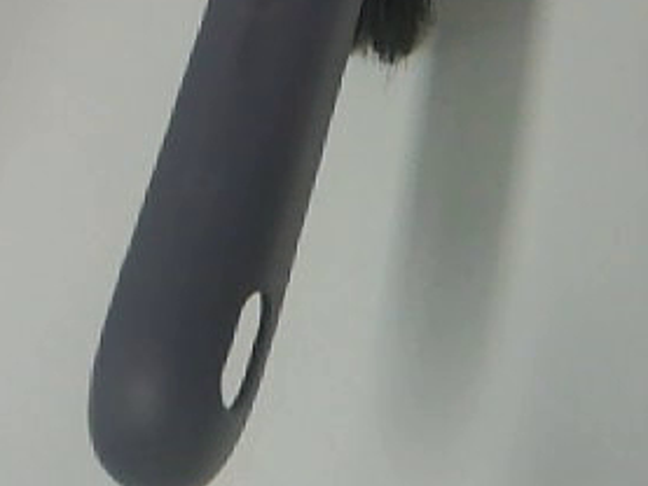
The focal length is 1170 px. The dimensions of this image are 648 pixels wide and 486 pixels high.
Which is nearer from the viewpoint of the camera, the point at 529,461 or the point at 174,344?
the point at 174,344

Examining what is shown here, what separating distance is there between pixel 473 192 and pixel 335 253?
0.146ft

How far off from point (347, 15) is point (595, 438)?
153mm

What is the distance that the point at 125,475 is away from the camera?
210 millimetres

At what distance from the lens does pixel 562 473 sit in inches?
12.68

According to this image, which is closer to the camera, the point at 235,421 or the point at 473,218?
the point at 235,421

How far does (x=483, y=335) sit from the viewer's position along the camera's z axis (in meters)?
0.333

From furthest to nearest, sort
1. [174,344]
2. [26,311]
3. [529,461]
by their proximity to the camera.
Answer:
[26,311] > [529,461] > [174,344]

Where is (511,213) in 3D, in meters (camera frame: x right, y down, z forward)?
(0.054, -0.009, 0.338)

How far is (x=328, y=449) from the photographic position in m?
0.336

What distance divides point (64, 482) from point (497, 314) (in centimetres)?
13.6

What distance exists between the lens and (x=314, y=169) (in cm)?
21.8

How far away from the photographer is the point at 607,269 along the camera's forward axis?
33.0 centimetres

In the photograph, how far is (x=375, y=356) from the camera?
0.338 meters

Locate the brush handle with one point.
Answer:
(279,61)

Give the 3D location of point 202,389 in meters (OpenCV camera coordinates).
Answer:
(-0.021, 0.025, 0.205)

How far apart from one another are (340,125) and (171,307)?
0.159m

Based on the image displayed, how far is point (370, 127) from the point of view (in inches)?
13.83
